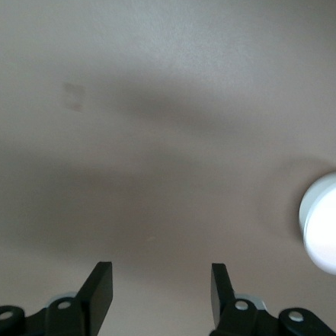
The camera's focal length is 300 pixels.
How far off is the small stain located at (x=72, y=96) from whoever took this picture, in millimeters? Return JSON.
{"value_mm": 332}
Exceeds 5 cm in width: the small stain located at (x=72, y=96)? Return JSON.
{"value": false}
